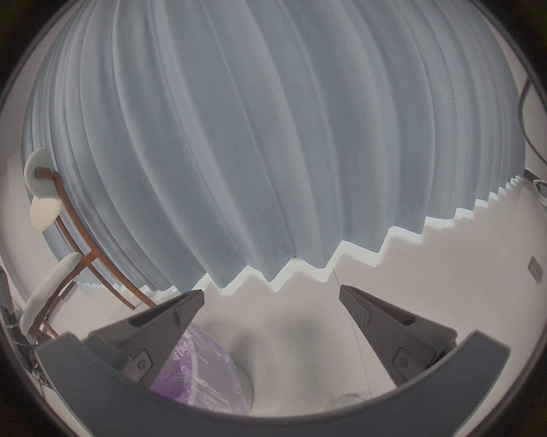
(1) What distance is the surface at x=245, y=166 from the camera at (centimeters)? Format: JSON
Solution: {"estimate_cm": 34.2}
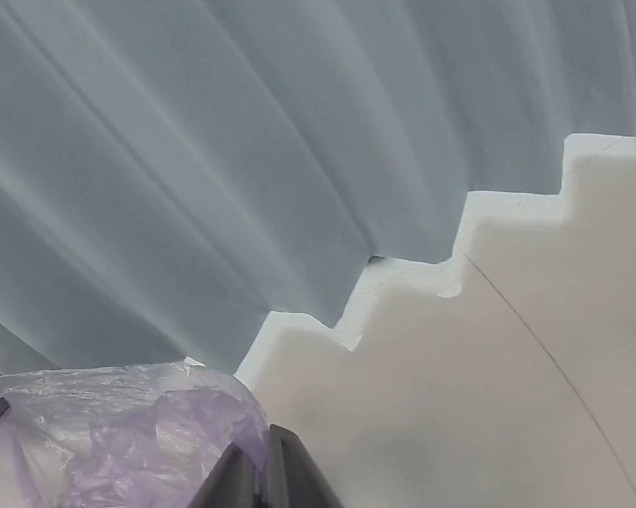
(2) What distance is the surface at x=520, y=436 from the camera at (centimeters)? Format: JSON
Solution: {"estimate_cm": 27.0}
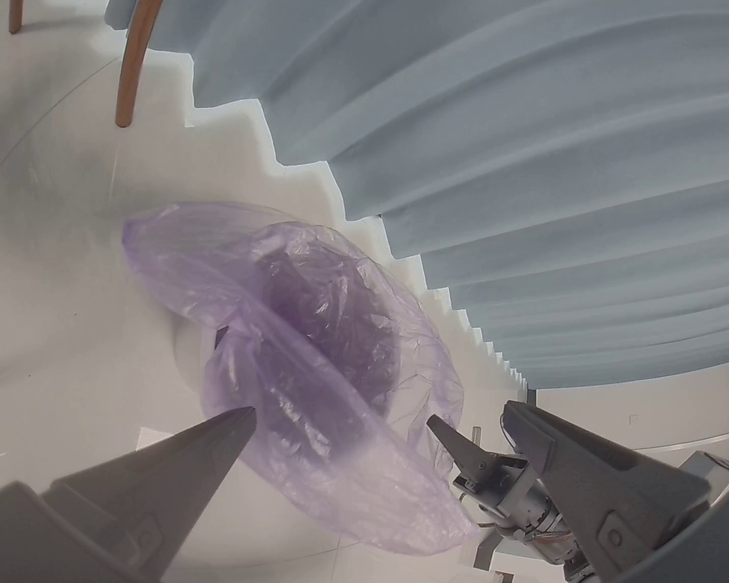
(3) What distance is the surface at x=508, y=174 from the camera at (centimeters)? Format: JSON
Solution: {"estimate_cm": 46.2}
